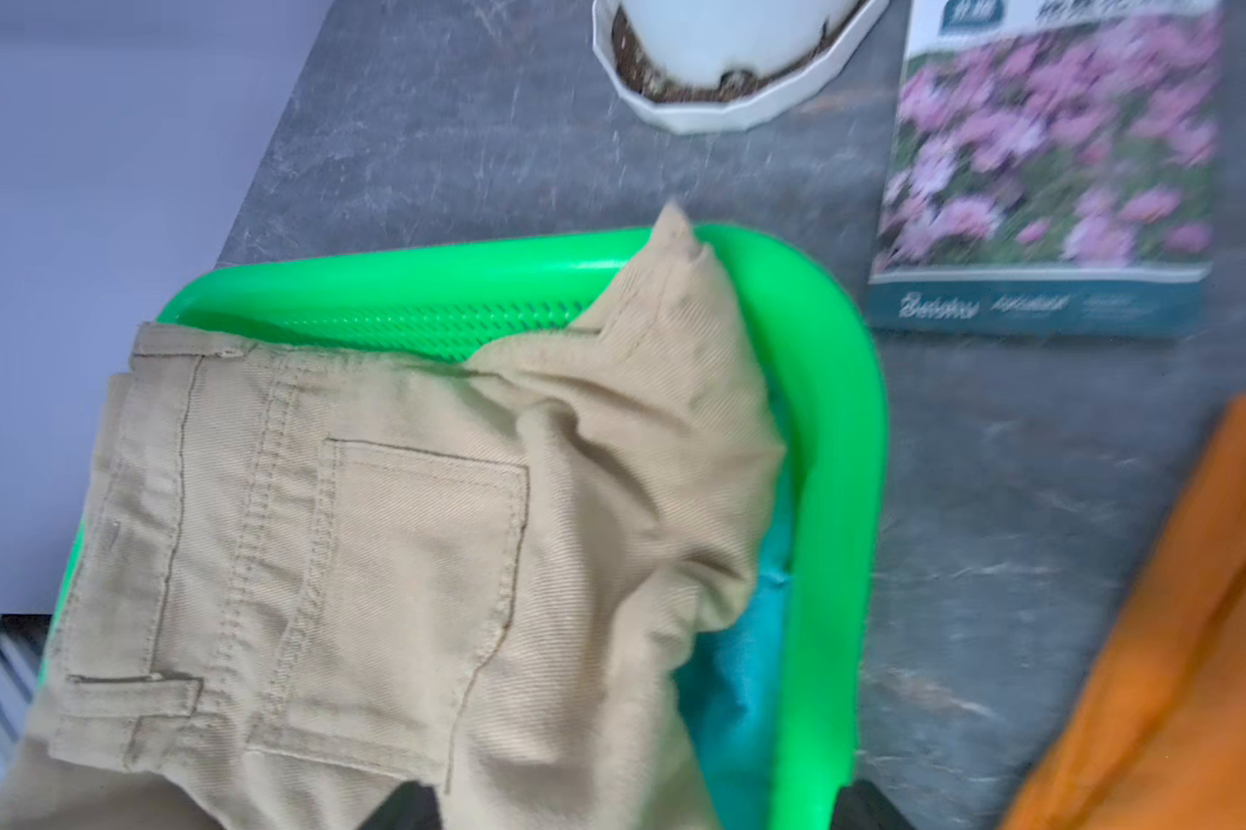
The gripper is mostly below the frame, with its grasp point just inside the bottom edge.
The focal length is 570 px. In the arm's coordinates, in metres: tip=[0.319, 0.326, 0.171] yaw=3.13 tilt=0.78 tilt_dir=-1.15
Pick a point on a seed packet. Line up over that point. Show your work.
Seed packet: at (1055, 141)
Going straight down, the gripper lands at: (759, 727)
Offset right in the picture ~ 0.121 m
Offset up in the picture ~ 0.211 m
Picture right, in the arm's axes = (cos(yaw), sin(yaw)) = (cos(3.13), sin(3.13)) = (-1.000, 0.012)
Picture up, in the arm's axes = (-sin(yaw), cos(yaw)) = (-0.012, -1.000)
Move = offset right * picture right + offset up * picture up = 0.121 * (-1.000, 0.012) + 0.211 * (-0.012, -1.000) = (-0.124, -0.210) m
New position = tip + move = (0.319, 0.326) + (-0.124, -0.210) = (0.195, 0.116) m
Distance to move = sqrt((-0.124)**2 + (-0.210)**2) = 0.244 m
Lined up already (within 0.02 m)? 0.244 >= 0.02, so no
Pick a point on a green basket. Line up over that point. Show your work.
Green basket: at (429, 301)
Going straight down, the gripper lands at: (759, 727)
Offset right in the picture ~ -0.118 m
Offset up in the picture ~ 0.153 m
Picture right, in the arm's axes = (cos(yaw), sin(yaw)) = (cos(3.13), sin(3.13)) = (-1.000, 0.012)
Picture up, in the arm's axes = (-sin(yaw), cos(yaw)) = (-0.012, -1.000)
Move = offset right * picture right + offset up * picture up = -0.118 * (-1.000, 0.012) + 0.153 * (-0.012, -1.000) = (0.116, -0.154) m
New position = tip + move = (0.319, 0.326) + (0.116, -0.154) = (0.435, 0.172) m
Distance to move = sqrt(0.116**2 + (-0.154)**2) = 0.193 m
Lined up already (within 0.02 m)? 0.193 >= 0.02, so no
